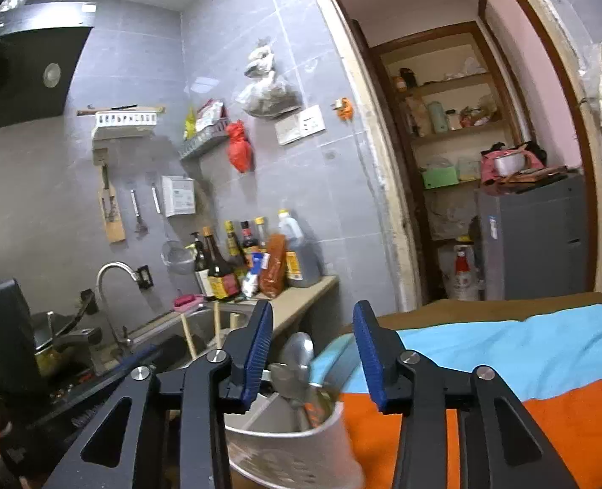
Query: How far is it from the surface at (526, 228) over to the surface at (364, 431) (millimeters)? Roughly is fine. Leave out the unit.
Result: 1003
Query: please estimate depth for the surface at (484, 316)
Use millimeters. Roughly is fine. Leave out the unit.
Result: 333
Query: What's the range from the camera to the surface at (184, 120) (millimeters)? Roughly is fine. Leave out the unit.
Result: 1008
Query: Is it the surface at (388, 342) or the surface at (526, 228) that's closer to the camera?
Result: surface at (388, 342)
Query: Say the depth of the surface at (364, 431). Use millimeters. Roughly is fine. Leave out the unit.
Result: 234
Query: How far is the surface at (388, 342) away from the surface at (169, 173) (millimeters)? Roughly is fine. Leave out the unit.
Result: 1079
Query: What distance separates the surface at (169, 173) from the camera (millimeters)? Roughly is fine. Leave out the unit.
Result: 943
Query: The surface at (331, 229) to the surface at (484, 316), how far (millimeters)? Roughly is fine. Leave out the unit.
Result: 551
